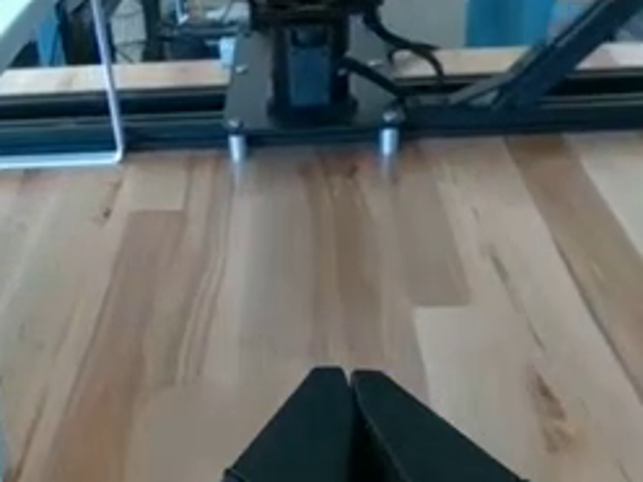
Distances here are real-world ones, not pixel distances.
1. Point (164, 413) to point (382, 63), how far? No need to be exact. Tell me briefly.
Close to 13in.
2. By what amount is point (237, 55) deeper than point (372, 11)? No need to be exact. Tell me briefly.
Roughly 4in.
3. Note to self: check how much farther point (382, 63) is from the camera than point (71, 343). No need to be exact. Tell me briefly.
About 8in further away.
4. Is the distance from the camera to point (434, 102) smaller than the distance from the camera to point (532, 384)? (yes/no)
No.
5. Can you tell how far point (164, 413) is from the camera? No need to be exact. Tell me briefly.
Maybe 15in.
